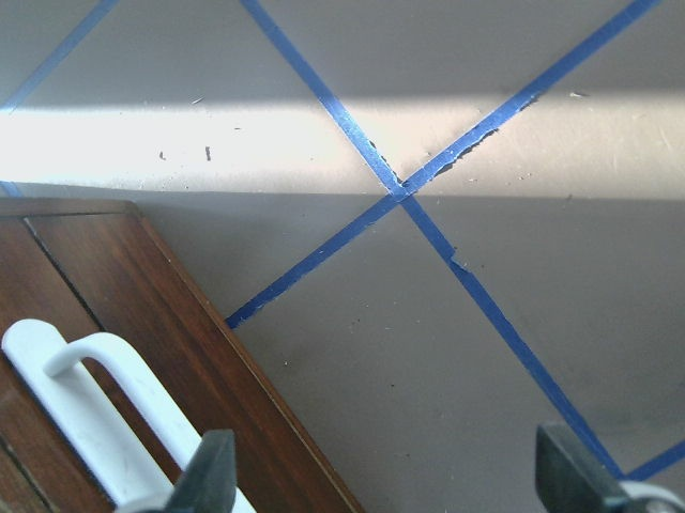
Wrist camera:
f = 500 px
(1) What's the distance from my viewpoint to the spot at pixel (629, 422), in inches? Just the number.
Solution: 12.6
(2) depth from camera for the spot at pixel (106, 242)
I need it in inches. Just the number.
Solution: 12.0
(3) how far away is the spot at pixel (193, 91) from the camera in this shot
I need it in inches. Just the number.
Solution: 13.8
